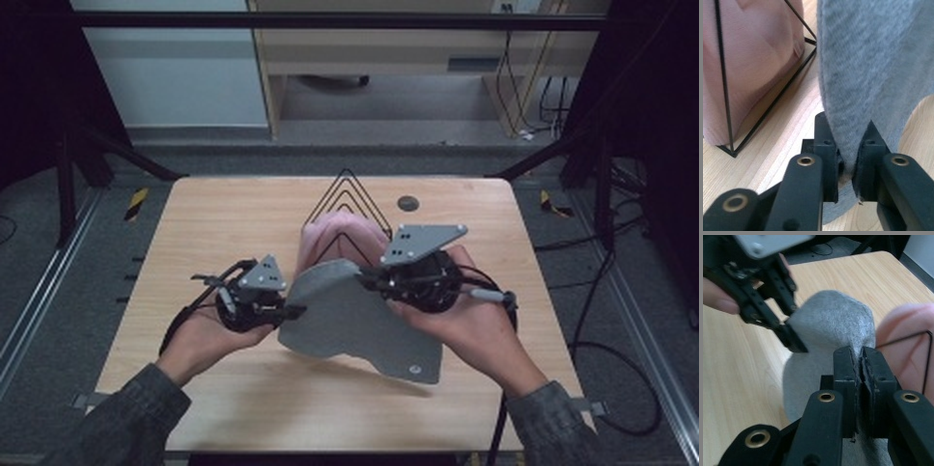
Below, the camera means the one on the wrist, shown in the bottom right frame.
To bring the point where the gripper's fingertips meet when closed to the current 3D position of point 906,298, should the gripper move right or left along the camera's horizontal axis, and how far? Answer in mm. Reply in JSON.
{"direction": "right", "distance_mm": 204}

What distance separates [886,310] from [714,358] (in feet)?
1.214

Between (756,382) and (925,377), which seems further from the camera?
(756,382)

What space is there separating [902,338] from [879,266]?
420 mm

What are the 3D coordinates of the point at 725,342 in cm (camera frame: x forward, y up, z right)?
(39.9, 1.5, -16.8)

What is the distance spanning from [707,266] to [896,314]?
19.6cm

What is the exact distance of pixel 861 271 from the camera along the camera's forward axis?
0.564 metres

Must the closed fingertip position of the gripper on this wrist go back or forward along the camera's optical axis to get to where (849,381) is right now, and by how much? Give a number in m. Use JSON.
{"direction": "back", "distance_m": 0.034}

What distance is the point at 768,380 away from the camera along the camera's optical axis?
1.175 feet

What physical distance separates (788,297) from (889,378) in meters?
0.176

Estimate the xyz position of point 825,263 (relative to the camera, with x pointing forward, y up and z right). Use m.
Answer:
(0.571, 0.238, 0.021)

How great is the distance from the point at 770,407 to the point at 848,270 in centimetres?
41.4

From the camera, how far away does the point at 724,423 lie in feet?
1.034

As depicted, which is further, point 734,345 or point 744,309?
point 734,345

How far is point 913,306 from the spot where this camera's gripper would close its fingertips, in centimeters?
15.0

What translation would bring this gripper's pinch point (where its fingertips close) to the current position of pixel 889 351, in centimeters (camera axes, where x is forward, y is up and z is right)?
(15.8, 0.6, 7.4)

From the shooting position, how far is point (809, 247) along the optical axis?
1704 mm

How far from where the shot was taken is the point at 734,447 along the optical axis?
0.177 feet

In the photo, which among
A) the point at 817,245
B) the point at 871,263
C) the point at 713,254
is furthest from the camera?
the point at 817,245

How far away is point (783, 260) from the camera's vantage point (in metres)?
0.221

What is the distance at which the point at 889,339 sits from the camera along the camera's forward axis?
0.865ft

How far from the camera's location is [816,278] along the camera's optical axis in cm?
52.7

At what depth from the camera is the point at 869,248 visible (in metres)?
1.624

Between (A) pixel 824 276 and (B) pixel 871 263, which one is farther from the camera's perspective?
(B) pixel 871 263

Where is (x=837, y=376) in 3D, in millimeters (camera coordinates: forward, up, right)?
(81, -10, 7)

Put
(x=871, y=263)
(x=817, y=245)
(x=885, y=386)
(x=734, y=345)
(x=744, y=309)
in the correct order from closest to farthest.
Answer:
(x=885, y=386) → (x=744, y=309) → (x=734, y=345) → (x=871, y=263) → (x=817, y=245)

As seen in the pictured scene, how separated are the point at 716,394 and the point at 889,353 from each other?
0.268m
